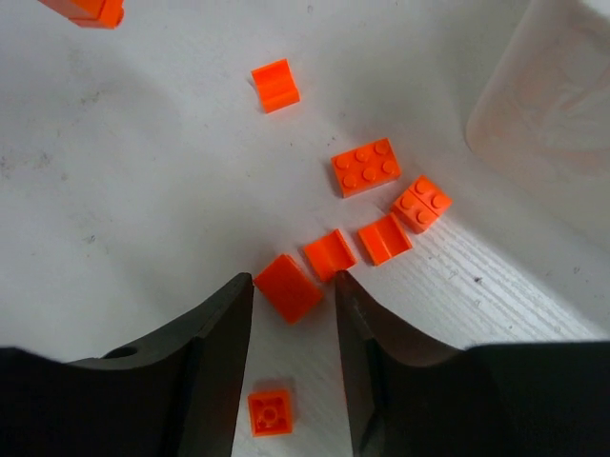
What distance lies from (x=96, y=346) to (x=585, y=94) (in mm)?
186

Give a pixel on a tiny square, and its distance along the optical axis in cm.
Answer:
(269, 412), 14.7 cm

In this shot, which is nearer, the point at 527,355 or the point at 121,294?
the point at 527,355

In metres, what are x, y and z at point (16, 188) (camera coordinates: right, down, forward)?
(-0.131, -0.019, 0.168)

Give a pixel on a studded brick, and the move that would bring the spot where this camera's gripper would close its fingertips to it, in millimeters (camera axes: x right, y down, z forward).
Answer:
(367,167), offset (29, -44, -3)

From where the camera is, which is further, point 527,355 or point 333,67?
point 333,67

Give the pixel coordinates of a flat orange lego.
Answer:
(288, 287)

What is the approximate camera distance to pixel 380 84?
0.157m

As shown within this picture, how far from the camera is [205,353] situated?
0.262 ft

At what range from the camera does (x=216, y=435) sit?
8.9 cm

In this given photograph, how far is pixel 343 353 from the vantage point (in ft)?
0.372

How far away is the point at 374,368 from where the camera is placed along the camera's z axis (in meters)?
0.063

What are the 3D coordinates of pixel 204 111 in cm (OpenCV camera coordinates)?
(-4.4, -5.2, 16.3)

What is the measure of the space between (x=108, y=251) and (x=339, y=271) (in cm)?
10.0

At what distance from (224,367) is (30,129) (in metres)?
0.151

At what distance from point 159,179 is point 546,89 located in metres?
0.142

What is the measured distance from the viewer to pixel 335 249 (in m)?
0.150

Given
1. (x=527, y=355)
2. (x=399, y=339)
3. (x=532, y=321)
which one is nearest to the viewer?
(x=527, y=355)

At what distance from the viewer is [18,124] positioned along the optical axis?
0.170 m

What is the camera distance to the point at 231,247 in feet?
0.515
